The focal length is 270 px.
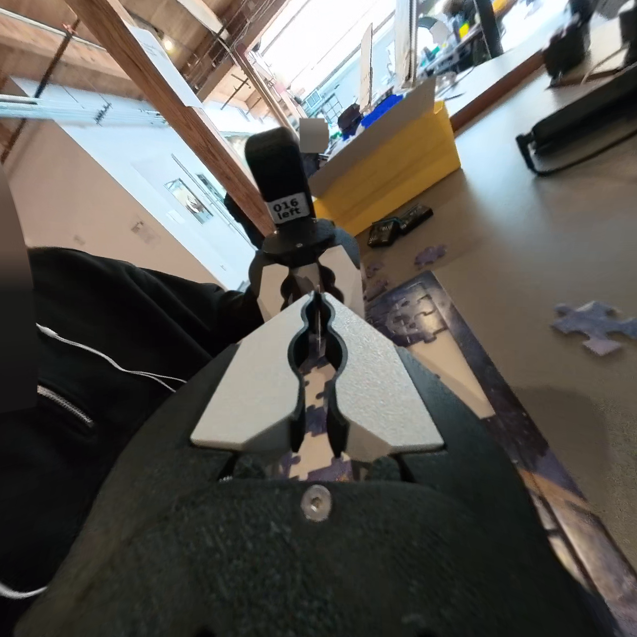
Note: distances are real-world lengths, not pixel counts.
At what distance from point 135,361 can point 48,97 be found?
444.1 centimetres

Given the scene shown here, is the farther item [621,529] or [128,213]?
[128,213]

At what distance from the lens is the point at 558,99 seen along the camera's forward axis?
1.287 ft

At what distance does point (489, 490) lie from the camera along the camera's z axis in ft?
0.182

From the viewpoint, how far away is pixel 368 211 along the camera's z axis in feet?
1.610

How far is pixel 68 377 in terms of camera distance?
0.261 metres

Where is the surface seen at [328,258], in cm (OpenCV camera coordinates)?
(0.9, -5.1, 22.8)

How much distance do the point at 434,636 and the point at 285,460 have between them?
0.684 feet

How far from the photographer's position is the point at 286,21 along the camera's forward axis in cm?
453.7

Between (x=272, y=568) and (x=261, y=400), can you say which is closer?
(x=272, y=568)

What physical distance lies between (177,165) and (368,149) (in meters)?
4.899

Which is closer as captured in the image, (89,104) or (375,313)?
(375,313)

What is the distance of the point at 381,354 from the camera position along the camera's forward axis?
91mm

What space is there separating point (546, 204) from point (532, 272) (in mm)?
98

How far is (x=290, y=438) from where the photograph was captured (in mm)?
72

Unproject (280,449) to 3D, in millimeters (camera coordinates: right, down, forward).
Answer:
(-10, 35, 71)

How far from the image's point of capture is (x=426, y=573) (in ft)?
0.137
